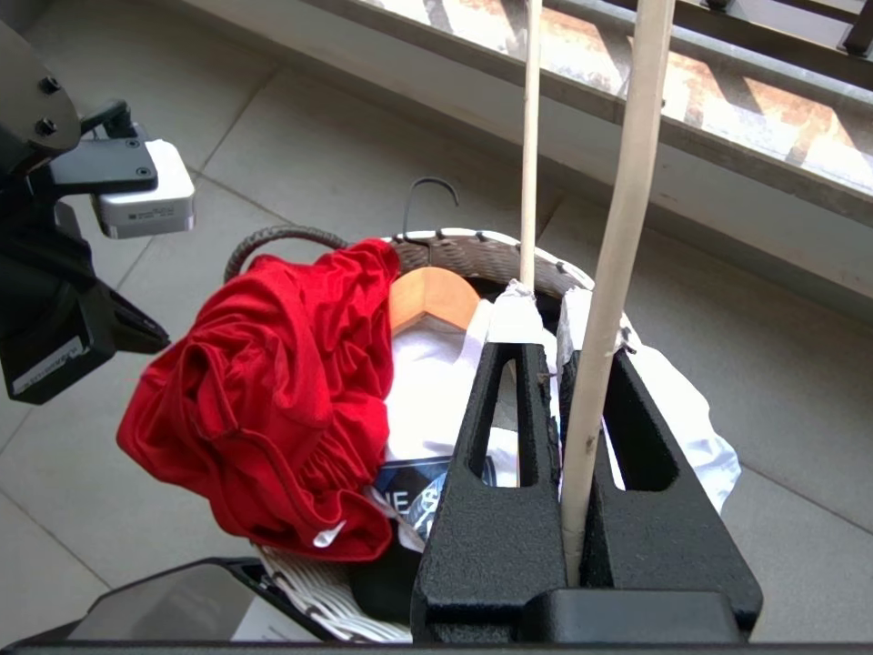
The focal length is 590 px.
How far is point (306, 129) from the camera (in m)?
0.984
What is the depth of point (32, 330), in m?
0.279
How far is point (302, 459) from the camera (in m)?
0.401
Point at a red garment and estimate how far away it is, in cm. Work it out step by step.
Pixel: (255, 417)
Edges: (135, 393), (383, 401)
Size in pixels = sqrt((383 - 135)**2 + (401 - 393)**2) = 248 px
Real size ~ 18.0 cm
Depth = focal length * real size / size in pixels = 590 * 18.0 / 248 = 42.8 cm
